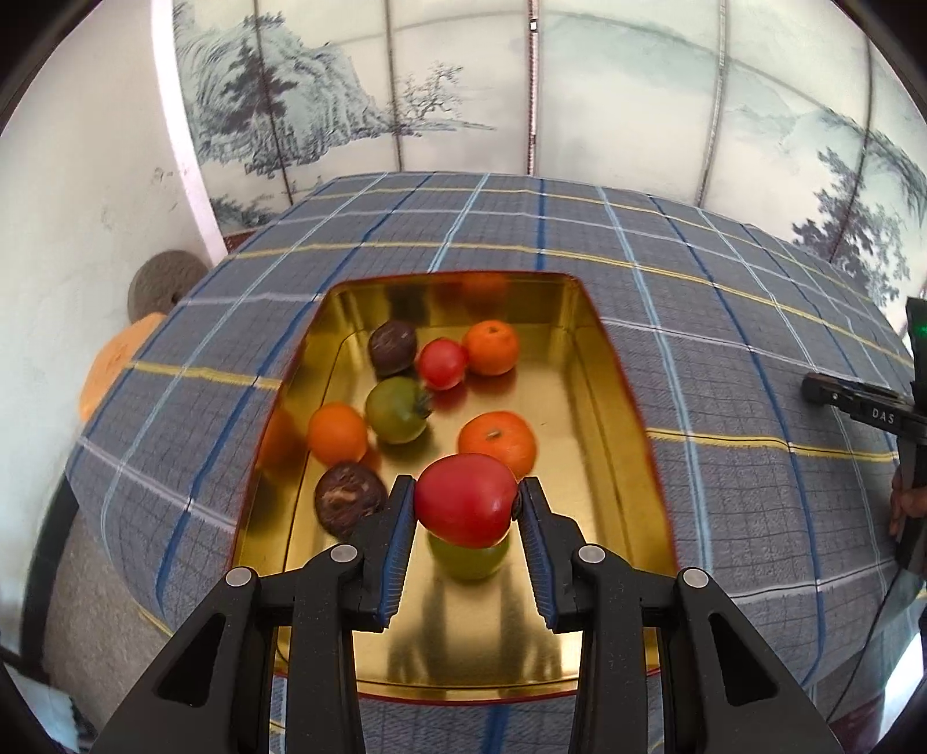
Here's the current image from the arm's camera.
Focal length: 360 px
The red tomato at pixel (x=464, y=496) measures 3.0cm across.
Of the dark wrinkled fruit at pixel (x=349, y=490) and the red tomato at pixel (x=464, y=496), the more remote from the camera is the dark wrinkled fruit.
